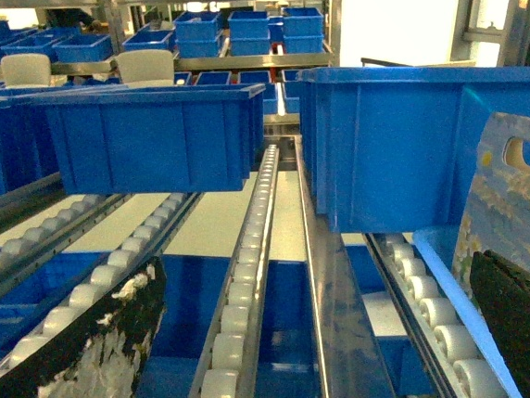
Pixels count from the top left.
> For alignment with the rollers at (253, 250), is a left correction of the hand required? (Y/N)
Y
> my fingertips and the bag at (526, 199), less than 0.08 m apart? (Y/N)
N
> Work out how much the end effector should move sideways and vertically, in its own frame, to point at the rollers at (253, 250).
Move the gripper 48 mm left and 218 mm down.
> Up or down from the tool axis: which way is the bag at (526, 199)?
For pointing at the bag at (526, 199), the required vertical shift in the gripper's frame is down.
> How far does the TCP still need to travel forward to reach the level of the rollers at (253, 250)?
The rollers at (253, 250): 259 mm.
